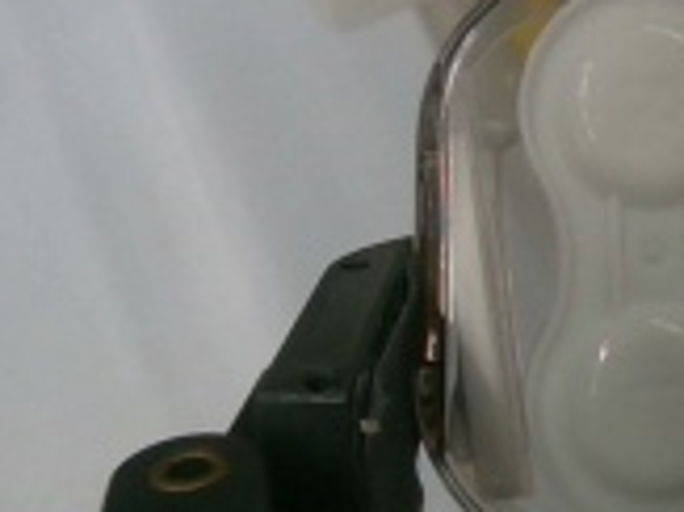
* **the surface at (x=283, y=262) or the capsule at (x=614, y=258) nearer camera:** the capsule at (x=614, y=258)
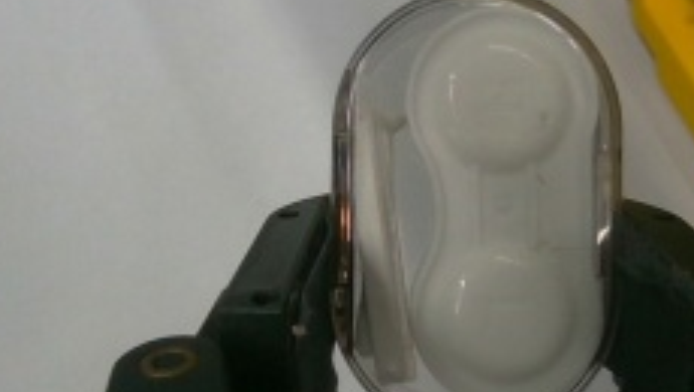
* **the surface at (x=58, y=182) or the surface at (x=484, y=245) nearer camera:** the surface at (x=484, y=245)
